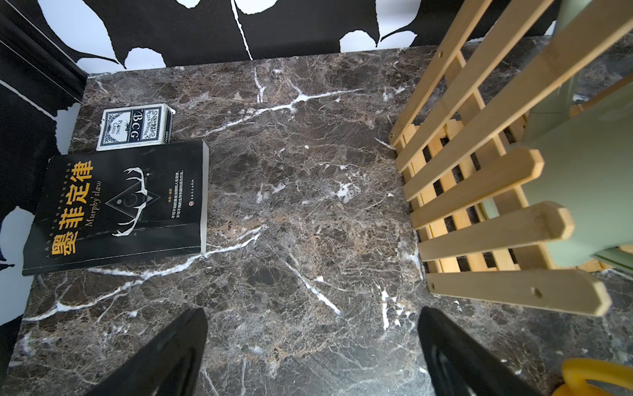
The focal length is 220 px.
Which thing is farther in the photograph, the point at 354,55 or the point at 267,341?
the point at 354,55

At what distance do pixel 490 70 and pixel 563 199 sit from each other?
140 millimetres

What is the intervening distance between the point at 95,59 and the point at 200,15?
0.647ft

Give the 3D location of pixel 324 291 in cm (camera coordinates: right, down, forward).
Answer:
(1.7, 11.2, 26.7)

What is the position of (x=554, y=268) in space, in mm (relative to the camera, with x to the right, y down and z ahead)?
(148, 44, 134)

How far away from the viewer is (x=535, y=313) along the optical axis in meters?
0.260

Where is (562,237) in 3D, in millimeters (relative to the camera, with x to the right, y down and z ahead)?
(140, 24, 123)

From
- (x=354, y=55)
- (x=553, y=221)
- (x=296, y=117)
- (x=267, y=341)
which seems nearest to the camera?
(x=553, y=221)

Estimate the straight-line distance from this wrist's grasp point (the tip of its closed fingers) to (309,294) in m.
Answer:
0.183

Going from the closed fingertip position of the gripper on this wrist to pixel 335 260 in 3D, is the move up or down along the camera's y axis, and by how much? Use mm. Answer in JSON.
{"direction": "down", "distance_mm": 30}

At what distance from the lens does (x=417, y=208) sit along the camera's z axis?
0.283m

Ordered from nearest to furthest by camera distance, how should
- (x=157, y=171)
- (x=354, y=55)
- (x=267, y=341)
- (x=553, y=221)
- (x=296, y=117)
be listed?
(x=553, y=221) → (x=267, y=341) → (x=157, y=171) → (x=296, y=117) → (x=354, y=55)

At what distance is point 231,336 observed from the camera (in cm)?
25.1

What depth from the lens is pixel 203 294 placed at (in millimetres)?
266

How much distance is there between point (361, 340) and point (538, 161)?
22.5 cm

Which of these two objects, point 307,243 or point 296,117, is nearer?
point 307,243

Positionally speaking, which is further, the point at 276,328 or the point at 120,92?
the point at 120,92

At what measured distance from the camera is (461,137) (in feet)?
0.623

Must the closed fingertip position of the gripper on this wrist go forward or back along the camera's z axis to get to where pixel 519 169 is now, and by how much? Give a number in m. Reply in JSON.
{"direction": "forward", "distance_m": 0.047}

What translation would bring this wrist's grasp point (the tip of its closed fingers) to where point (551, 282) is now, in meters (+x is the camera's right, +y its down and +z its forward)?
(0.143, 0.000, 0.036)

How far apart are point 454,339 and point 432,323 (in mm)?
13

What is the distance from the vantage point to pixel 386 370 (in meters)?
0.242

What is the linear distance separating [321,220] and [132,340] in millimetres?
251

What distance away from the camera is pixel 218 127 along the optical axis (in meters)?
0.342

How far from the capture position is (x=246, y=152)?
1.077 feet

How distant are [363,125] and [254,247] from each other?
0.232 metres

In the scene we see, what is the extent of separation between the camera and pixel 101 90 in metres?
0.365
